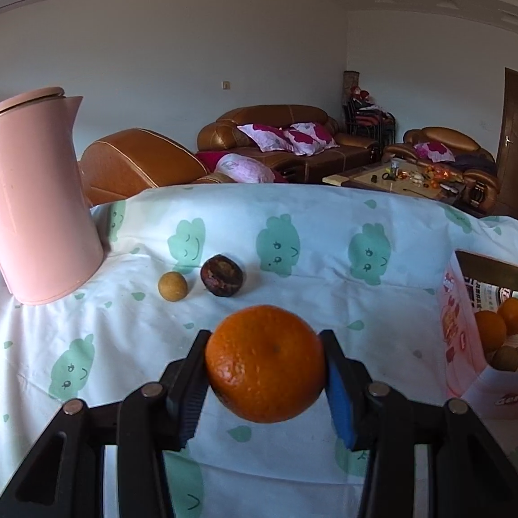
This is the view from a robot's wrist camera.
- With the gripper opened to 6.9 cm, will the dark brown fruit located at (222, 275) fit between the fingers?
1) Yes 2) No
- 1
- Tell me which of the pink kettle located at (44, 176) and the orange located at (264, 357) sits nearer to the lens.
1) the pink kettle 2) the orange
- 2
